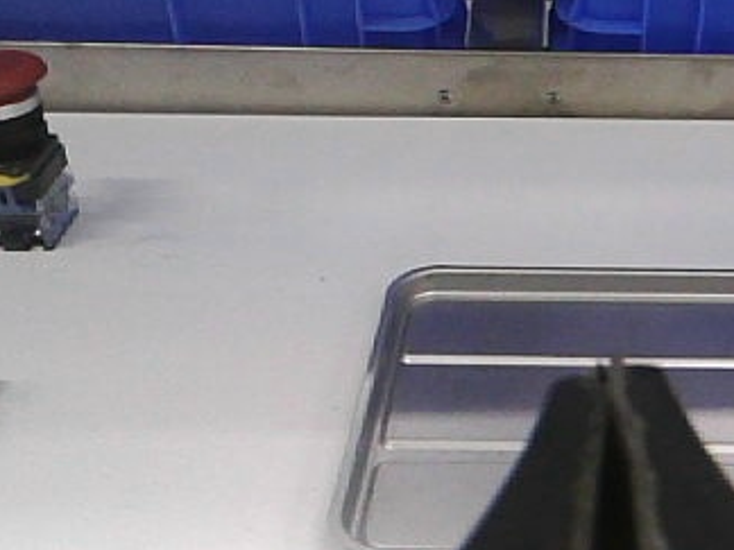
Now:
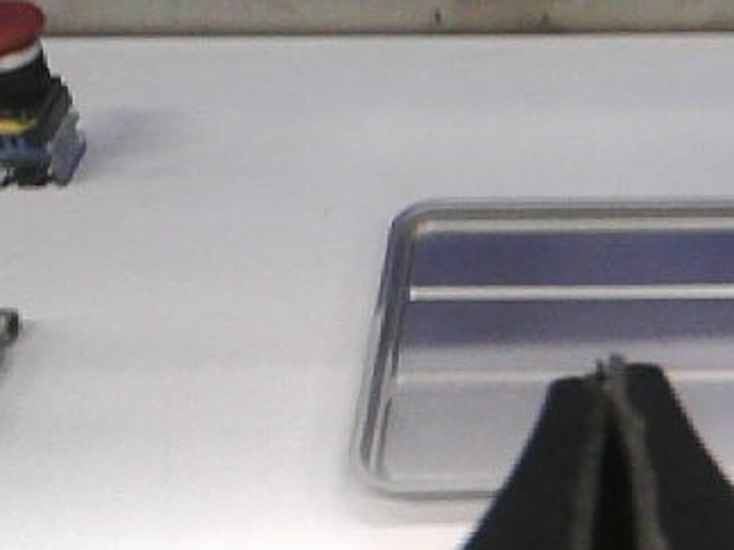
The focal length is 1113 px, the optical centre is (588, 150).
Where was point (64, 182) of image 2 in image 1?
[51, 245]
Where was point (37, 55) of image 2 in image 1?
[35, 106]
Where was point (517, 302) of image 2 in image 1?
[517, 369]
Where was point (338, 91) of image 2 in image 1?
[339, 163]
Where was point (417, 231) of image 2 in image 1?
[415, 298]
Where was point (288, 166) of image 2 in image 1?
[284, 232]
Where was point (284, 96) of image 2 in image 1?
[284, 166]
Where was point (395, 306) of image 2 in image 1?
[387, 370]
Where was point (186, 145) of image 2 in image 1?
[180, 211]
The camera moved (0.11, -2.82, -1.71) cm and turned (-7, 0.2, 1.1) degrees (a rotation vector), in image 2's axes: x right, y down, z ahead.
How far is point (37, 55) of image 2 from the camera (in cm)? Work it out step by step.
Match in image 1: (35, 106)
Lens distortion: small
Corrected for the turn = (35, 106) rotated by (7, -0.2, -1.1) degrees = (21, -21)
Parallax in y = -21 - 55 = -76 px
Pixels from centre = -21 - 150 = -171 px
Depth = (focal length × move down - pixels from centre × move ahead) / parallax = (1113 × (-2.82) - (-171) × (-1.71)) / (-76) = (-3138.66 - 292.41) / (-76) = -3431.07 / (-76) = 45.1 cm
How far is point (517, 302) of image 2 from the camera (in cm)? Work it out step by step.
Match in image 1: (517, 369)
Lens distortion: small
Corrected for the turn = (517, 369) rotated by (7, -0.2, -1.1) degrees = (517, 232)
Parallax in y = 232 - 302 = -70 px
Pixels from centre = 232 - 150 = 82 px
Depth = (focal length × move down - pixels from centre × move ahead) / parallax = (1113 × (-2.82) - 82 × (-1.71)) / (-70) = (-3138.66 - (-140.22)) / (-70) = -2998.44 / (-70) = 42.8 cm
